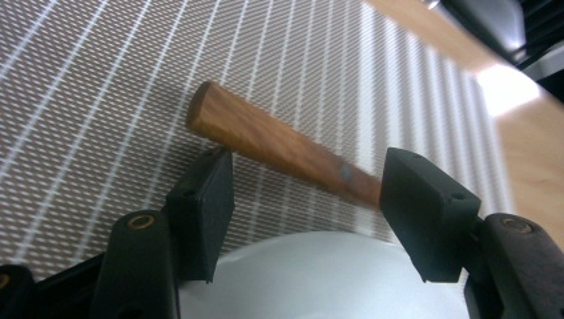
**Question:** what depth is the wooden handle at <266, 142> at
A: 0.171m B: 0.092m C: 0.318m D: 0.049m
**Answer:** B: 0.092m

**Question:** Please tell me whether pixel <182, 246> or the striped placemat at <100, 100> is farther from the camera.
A: the striped placemat at <100, 100> B: pixel <182, 246>
**Answer:** A: the striped placemat at <100, 100>

**Question:** What depth would a depth sensor at the camera report for pixel <547, 77>?
A: 0.733m B: 1.168m
**Answer:** B: 1.168m

